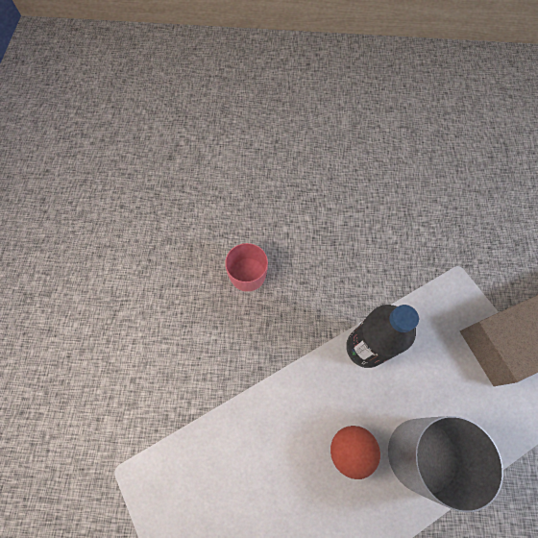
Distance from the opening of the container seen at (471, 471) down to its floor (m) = 0.112
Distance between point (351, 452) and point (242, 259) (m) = 0.338
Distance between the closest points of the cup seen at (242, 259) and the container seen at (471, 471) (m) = 0.294
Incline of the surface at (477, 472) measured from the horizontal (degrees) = 90
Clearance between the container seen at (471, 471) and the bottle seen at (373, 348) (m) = 0.086
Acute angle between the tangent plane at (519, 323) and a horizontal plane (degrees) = 0
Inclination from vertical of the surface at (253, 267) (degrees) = 90
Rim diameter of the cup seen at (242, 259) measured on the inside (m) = 0.064
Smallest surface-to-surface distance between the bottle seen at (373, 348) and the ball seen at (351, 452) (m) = 0.088
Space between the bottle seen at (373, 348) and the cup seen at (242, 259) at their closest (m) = 0.161
